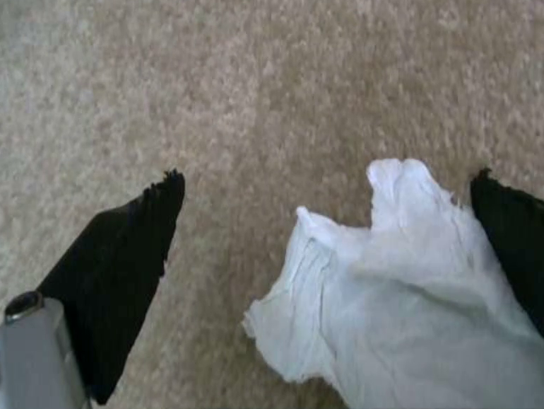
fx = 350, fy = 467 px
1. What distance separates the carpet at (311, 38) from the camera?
14.2 cm
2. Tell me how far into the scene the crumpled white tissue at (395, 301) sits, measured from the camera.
10.2 cm
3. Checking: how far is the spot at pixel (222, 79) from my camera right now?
15.2 cm
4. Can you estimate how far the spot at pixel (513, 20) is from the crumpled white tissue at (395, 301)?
8.9 cm
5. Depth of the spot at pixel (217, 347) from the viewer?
12.5 cm
